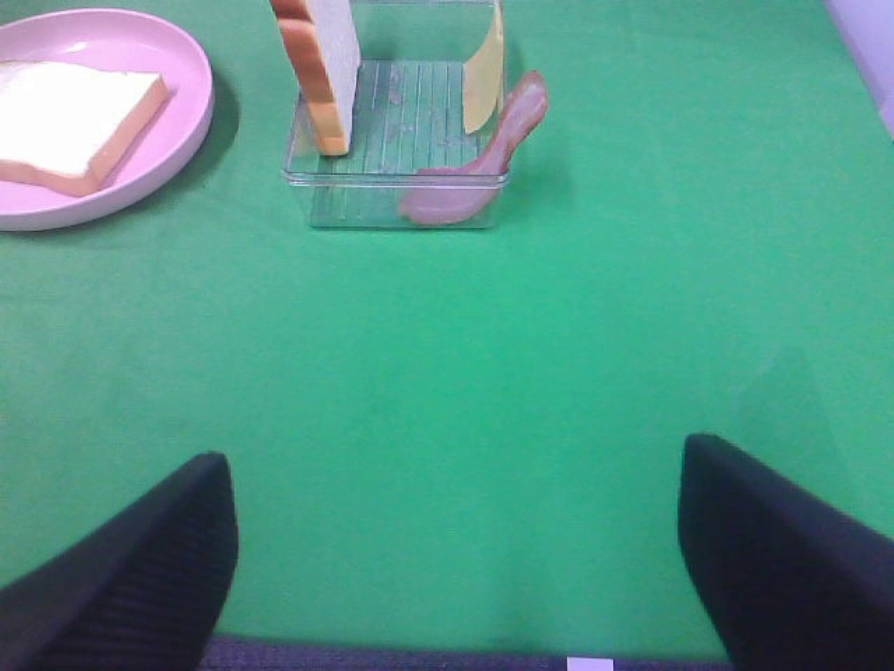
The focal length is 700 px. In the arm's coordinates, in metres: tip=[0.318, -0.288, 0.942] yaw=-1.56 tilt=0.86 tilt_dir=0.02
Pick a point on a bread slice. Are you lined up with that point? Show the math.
Bread slice: at (70, 118)
Where the gripper would land if it went straight down: (440, 614)
Offset right in the picture ≈ -0.239 m
Offset up in the picture ≈ 0.298 m
Picture right, in the arm's axes = (cos(yaw), sin(yaw)) = (cos(-1.56), sin(-1.56)) = (0.011, -1.000)
Picture up, in the arm's axes = (-sin(yaw), cos(yaw)) = (1.000, 0.011)
Move = offset right × picture right + offset up × picture up = -0.239 × (0.011, -1.000) + 0.298 × (1.000, 0.011) = (0.295, 0.242) m
Target = tip + move = (0.318, -0.288) + (0.295, 0.242) = (0.613, -0.046) m
Length of the move = √(0.295² + 0.242²) = 0.382 m
Lined up (within 0.02 m)? 0.382 ≥ 0.02, so no
